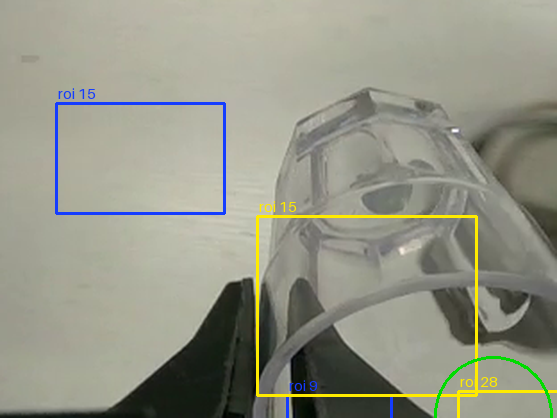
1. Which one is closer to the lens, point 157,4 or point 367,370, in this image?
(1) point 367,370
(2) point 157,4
1
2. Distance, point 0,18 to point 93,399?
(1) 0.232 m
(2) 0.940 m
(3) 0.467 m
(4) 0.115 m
1
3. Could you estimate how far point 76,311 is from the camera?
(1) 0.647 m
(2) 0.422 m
2
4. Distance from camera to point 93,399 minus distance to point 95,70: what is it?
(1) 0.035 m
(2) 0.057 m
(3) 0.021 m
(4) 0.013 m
2
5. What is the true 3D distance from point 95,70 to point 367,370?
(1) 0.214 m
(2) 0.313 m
2
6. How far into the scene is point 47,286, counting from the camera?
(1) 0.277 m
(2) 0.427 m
2
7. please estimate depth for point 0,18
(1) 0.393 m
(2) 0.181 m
1
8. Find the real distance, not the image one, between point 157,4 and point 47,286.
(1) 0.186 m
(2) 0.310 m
1
